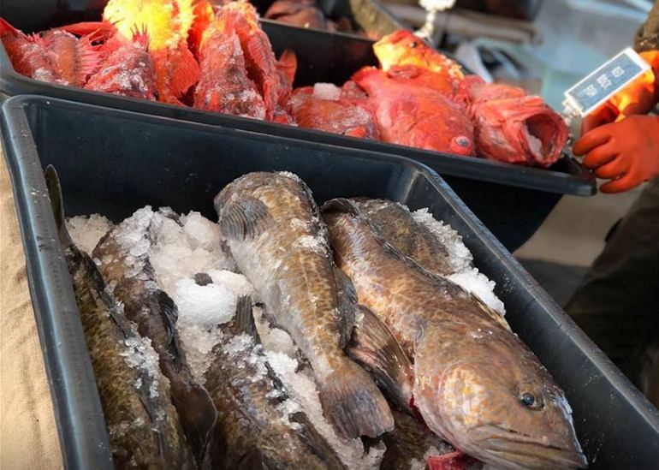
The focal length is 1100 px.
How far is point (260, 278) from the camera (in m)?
1.529
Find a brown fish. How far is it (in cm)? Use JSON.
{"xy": [122, 366], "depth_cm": 126.7}
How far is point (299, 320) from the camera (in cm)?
144.4
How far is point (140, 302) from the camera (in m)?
1.411
